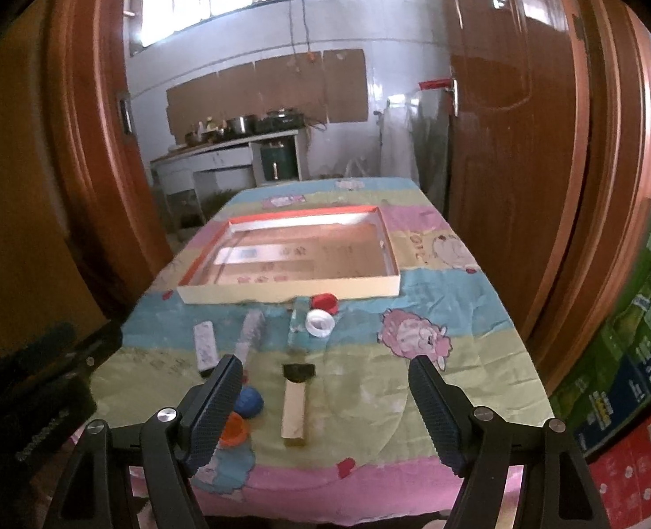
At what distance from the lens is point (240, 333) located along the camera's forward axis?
30.3cm

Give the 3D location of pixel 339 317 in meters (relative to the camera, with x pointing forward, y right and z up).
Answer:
(0.309, 0.016, -0.061)

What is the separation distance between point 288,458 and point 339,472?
42mm

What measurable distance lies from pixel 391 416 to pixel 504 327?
179 mm

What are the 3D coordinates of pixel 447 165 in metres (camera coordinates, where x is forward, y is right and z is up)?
(1.253, 0.626, 0.522)

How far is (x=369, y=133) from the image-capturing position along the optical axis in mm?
2067

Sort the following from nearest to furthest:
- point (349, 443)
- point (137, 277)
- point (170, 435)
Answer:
1. point (170, 435)
2. point (349, 443)
3. point (137, 277)

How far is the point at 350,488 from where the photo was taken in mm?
152

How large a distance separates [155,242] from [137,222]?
59 millimetres

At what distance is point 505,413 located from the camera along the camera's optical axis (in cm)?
18.0

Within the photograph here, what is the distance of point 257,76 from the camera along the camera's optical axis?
185.4cm

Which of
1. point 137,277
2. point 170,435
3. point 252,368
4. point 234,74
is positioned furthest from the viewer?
point 234,74

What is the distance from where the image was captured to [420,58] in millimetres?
1696

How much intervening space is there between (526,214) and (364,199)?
16.89 inches

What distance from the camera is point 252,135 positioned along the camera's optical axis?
1.692m

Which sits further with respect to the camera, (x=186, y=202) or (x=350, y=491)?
(x=186, y=202)

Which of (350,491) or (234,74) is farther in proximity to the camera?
(234,74)

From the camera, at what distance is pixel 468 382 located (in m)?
0.216

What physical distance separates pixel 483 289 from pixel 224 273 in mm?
381

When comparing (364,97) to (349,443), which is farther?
(364,97)

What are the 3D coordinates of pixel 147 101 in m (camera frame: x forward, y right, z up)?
(1.912, -1.732, 1.646)

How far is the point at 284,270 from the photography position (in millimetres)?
399

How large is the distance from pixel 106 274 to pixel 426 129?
200.5cm
